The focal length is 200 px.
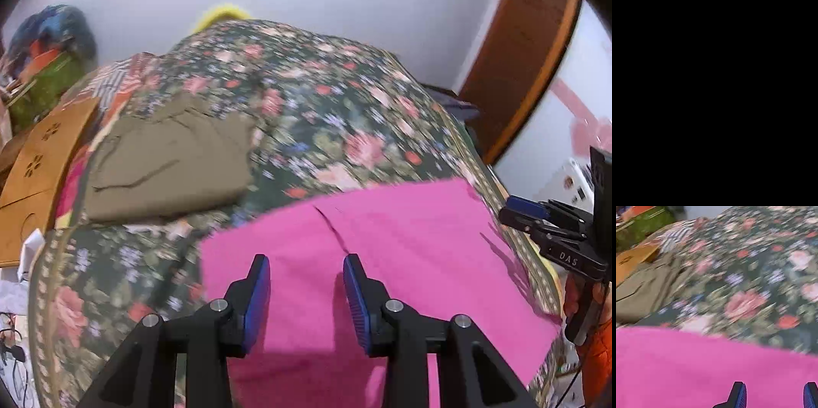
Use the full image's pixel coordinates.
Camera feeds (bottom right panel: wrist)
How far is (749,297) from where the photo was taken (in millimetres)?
305

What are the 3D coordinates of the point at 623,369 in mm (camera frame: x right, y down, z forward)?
(-106, 61, 194)

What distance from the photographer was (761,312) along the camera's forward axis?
0.902 feet

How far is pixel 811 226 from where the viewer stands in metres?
0.437

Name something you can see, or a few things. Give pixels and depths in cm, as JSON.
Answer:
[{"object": "floral bedspread", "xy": [795, 281], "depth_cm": 29.2}]

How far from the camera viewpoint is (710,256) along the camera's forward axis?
40.7cm

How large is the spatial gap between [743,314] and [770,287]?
6.0 cm

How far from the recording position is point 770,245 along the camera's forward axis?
1.171 feet

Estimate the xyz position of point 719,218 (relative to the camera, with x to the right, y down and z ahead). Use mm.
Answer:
(-9, -325, 692)

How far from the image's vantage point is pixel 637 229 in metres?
1.477

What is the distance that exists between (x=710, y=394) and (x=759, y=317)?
14.7 centimetres

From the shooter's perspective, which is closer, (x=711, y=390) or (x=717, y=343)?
(x=711, y=390)

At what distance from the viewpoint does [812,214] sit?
1.698 feet

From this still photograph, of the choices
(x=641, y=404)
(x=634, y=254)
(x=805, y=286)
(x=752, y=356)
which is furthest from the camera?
(x=634, y=254)

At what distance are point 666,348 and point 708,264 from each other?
0.233m

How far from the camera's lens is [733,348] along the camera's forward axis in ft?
0.663

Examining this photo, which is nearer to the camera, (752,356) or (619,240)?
(752,356)

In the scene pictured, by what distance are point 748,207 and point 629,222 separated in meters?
1.229
